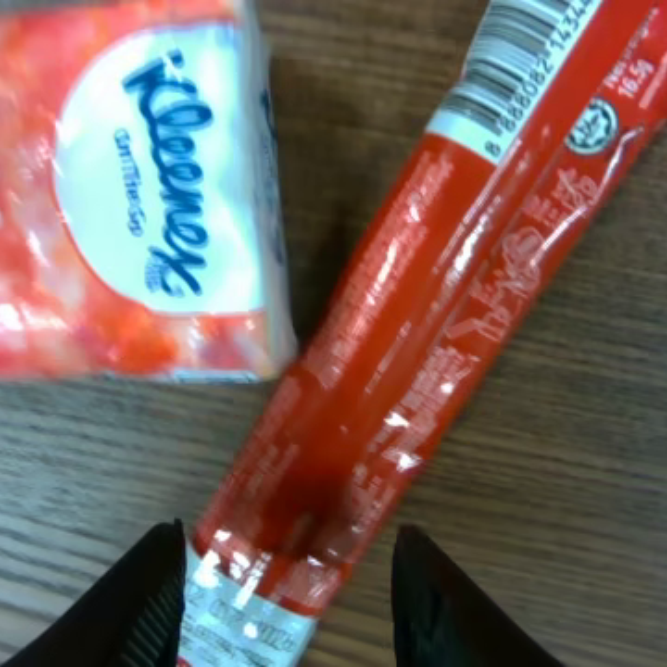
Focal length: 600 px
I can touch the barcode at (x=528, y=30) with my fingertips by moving 1.5 in right, 3.0 in up and 1.2 in forward.
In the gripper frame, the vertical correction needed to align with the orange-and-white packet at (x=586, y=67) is 2.8 in up.
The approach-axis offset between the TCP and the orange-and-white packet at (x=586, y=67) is 1.1 in.
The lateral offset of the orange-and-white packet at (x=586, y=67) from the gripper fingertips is 1.8 in right.
